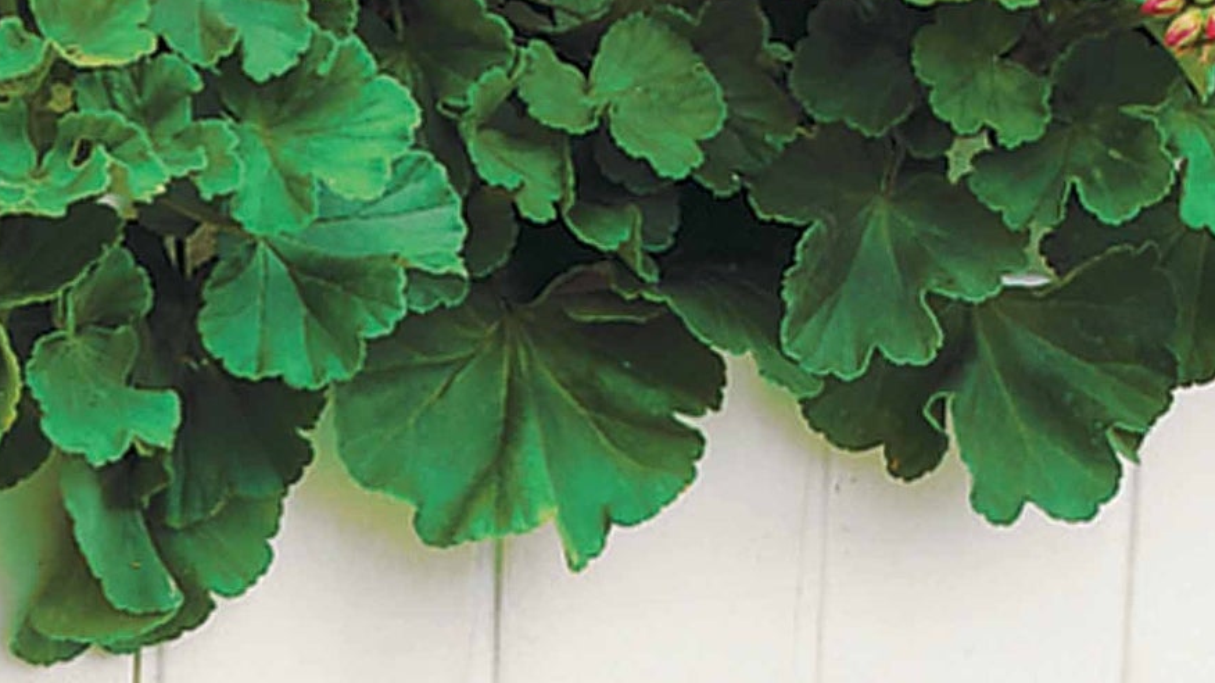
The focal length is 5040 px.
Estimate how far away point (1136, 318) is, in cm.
148.8
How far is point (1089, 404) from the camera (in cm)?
149.0
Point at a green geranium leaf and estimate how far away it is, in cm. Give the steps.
Location: (530, 414)
Endpoints: (336, 433), (720, 399)
Apparent size = sqrt((720 - 336)**2 + (433 - 399)**2) = 386 px
Actual size ~ 11.2 cm
Distance = focal length * actual size / apparent size = 5040 * 11.2 / 386 = 146.2 cm
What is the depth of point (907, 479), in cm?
152.1
